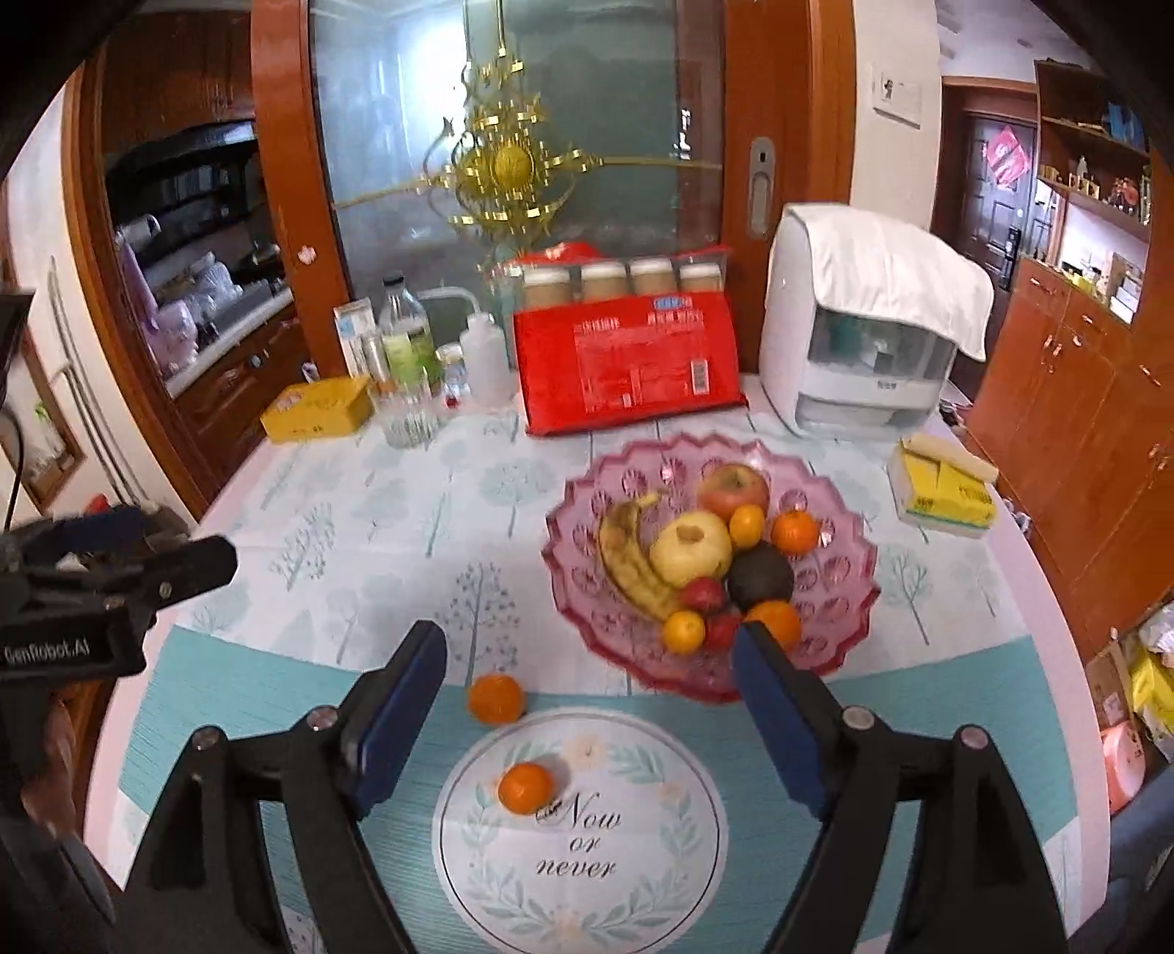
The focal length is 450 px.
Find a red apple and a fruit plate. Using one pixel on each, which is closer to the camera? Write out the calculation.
Red apple: pixel (735, 485), depth: about 37.7 cm
Fruit plate: pixel (837, 591), depth: about 32.4 cm
Depths: 32.4 < 37.7
Answer: fruit plate
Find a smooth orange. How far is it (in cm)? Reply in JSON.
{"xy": [527, 787], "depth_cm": 24.2}
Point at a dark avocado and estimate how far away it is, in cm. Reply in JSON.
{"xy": [760, 574], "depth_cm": 33.2}
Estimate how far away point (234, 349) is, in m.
1.130
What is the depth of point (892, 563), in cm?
39.1
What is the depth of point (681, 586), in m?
0.348
